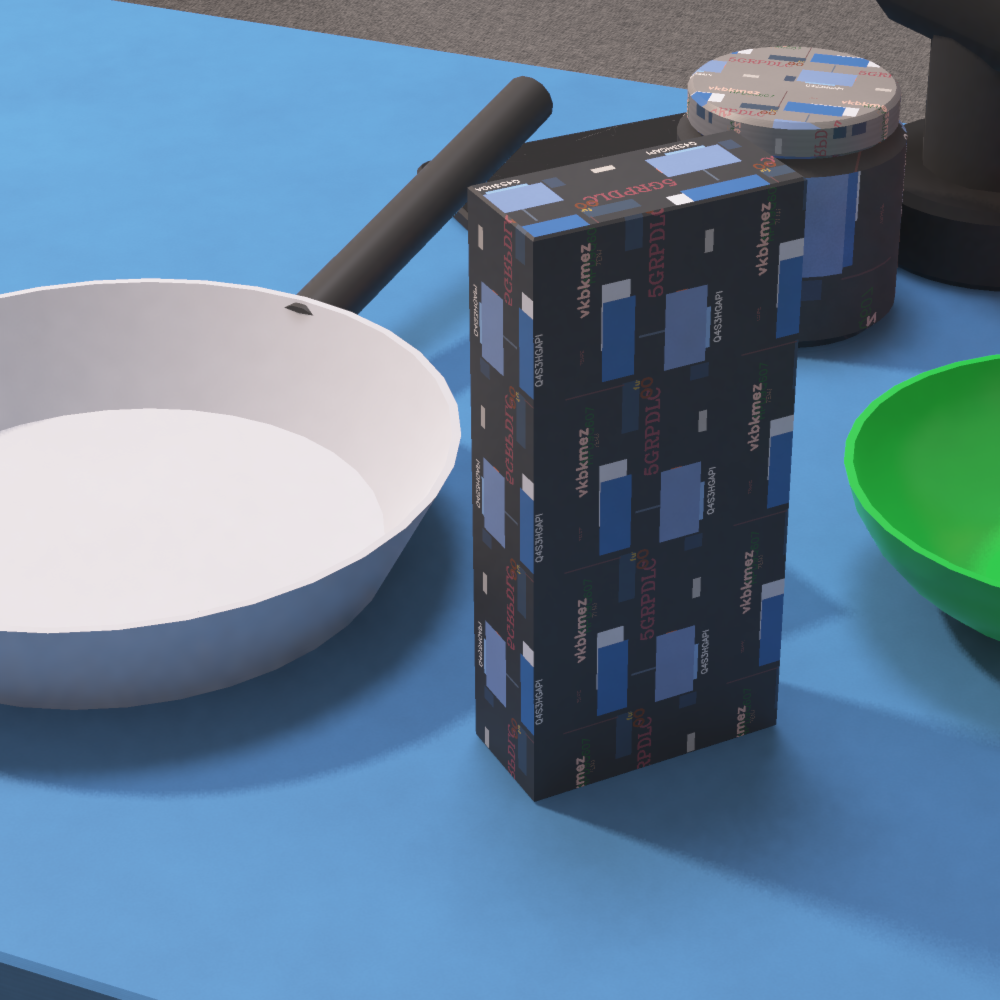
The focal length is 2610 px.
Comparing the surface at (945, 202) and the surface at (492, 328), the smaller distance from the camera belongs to the surface at (492, 328).
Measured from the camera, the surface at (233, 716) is 817 mm away.
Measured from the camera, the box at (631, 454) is 732 mm away.
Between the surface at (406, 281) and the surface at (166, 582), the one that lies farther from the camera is the surface at (406, 281).
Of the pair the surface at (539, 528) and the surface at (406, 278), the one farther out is the surface at (406, 278).
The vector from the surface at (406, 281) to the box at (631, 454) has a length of 366 mm.
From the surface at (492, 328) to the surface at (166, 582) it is 205 mm.
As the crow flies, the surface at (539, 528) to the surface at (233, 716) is 142 mm.
